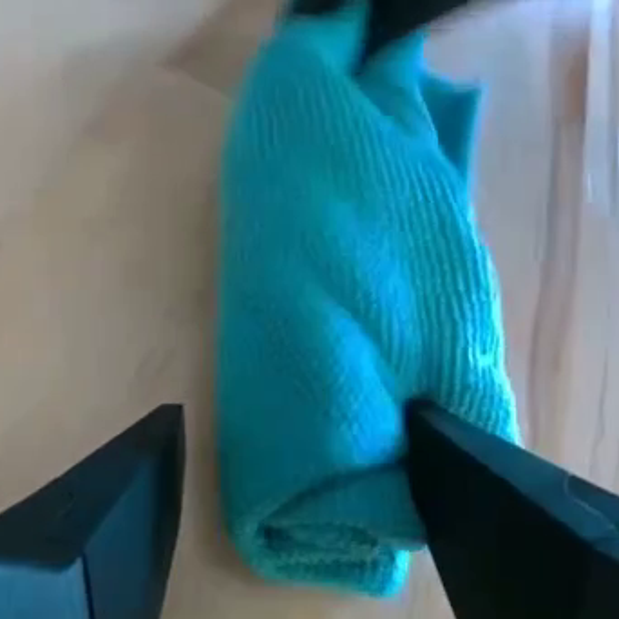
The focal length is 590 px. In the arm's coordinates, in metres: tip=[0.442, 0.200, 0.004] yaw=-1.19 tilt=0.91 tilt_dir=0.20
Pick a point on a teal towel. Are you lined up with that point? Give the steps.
Teal towel: pixel (362, 299)
Going straight down, the gripper lands at: (296, 427)
Error right in the picture ≈ 0.006 m
Error up in the picture ≈ 0.016 m
Picture right, in the arm's axes = (cos(yaw), sin(yaw)) = (cos(-1.19), sin(-1.19)) = (0.372, -0.928)
Picture up, in the arm's axes = (-sin(yaw), cos(yaw)) = (0.928, 0.372)
Move = error right * picture right + error up * picture up = 0.006 * (0.372, -0.928) + 0.016 * (0.928, 0.372) = (0.017, 0.000) m
Goal = tip + move = (0.442, 0.200) + (0.017, 0.000) = (0.459, 0.200) m
Distance to move = sqrt(0.017^2 + 0.000^2) = 0.017 m
Lined up (within 0.02 m)? 0.017 < 0.02, so yes
